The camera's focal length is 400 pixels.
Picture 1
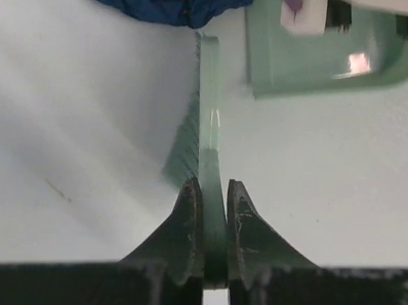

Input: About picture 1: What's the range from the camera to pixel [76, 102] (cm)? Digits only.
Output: 30.0
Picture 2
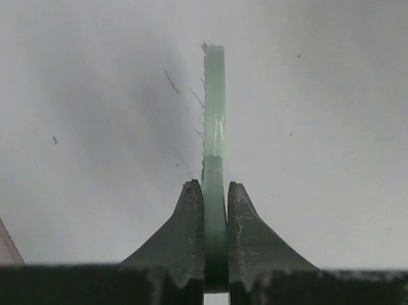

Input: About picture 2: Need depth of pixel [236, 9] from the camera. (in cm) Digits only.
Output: 36.3
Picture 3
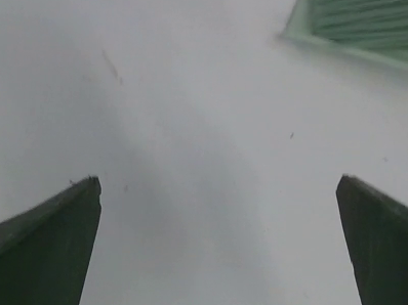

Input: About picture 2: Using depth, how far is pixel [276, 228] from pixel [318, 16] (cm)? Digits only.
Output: 20.1
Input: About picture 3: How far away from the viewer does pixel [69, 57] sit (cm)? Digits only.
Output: 27.0
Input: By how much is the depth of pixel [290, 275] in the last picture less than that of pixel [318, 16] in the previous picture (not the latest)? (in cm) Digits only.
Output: 9.7
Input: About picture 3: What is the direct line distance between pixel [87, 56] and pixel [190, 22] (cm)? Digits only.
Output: 7.4
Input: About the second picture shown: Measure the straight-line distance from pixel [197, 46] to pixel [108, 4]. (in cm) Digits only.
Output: 9.8
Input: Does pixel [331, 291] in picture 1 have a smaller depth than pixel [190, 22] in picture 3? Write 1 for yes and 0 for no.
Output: 1
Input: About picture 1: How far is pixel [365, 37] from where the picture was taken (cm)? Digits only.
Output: 28.8
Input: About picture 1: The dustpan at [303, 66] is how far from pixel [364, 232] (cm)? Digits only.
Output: 14.2
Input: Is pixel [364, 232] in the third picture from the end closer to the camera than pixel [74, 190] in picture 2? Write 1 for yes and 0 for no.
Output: 1
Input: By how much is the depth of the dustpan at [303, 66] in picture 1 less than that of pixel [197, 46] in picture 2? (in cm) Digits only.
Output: 8.3
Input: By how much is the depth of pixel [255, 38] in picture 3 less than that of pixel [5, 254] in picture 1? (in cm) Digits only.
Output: 8.1
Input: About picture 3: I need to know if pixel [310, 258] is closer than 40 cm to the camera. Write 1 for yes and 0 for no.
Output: 1
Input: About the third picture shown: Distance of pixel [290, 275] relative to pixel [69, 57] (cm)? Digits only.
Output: 20.2
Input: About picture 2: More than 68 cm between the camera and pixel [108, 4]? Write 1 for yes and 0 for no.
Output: 0
